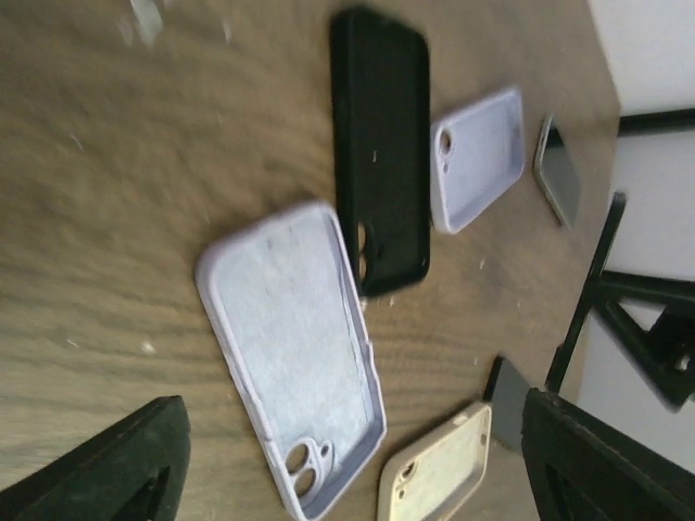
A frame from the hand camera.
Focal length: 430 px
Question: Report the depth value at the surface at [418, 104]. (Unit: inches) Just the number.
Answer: 10.3

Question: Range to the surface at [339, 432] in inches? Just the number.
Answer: 9.5

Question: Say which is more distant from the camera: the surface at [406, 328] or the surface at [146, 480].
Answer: surface at [406, 328]

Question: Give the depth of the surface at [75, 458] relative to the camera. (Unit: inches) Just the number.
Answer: 2.5

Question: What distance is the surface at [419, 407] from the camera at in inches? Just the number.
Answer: 12.1

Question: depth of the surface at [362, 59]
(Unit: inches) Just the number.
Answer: 8.7

